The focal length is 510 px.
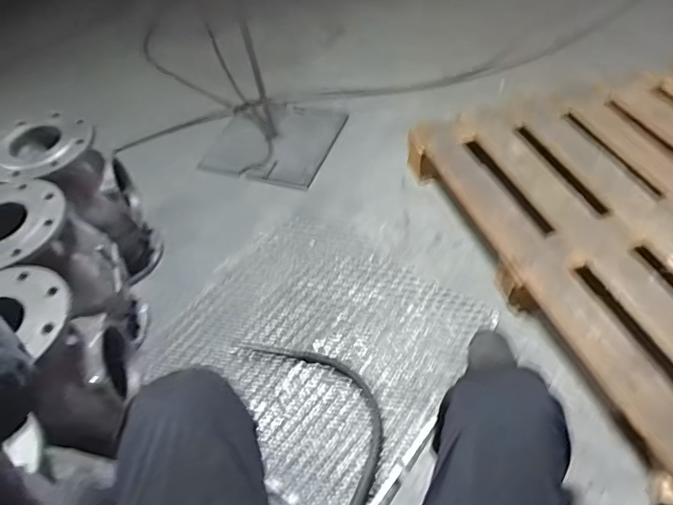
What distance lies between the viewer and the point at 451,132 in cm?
132.3

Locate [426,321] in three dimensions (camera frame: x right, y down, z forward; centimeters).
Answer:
(20.0, 15.3, 111.3)

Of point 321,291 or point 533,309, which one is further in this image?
point 321,291

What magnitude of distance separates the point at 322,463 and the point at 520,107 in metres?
1.03

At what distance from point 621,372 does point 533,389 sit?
0.48 metres

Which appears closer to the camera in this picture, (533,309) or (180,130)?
(533,309)

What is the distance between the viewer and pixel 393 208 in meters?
1.33

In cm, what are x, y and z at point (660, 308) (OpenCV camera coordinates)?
(62.8, 10.8, 93.7)

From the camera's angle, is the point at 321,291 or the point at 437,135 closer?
the point at 321,291

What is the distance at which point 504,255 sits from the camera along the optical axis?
41.63 inches

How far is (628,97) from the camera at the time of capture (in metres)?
1.33

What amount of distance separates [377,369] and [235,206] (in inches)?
22.07

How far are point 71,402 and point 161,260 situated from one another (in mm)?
574

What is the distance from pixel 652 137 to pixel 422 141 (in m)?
0.58

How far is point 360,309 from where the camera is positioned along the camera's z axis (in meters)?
1.15

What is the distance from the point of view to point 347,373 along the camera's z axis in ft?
3.46

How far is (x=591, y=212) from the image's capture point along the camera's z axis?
1.11 m

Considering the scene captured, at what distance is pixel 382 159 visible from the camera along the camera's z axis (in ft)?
4.74

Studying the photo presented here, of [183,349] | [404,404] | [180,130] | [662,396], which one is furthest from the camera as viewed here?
[180,130]

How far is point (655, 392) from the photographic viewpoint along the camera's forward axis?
2.747 feet

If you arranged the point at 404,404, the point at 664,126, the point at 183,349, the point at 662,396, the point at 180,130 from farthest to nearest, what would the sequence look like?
the point at 180,130
the point at 664,126
the point at 183,349
the point at 404,404
the point at 662,396

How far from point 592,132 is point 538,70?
0.41 meters

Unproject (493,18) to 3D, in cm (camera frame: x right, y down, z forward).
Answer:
(60.4, -89.5, 191.7)
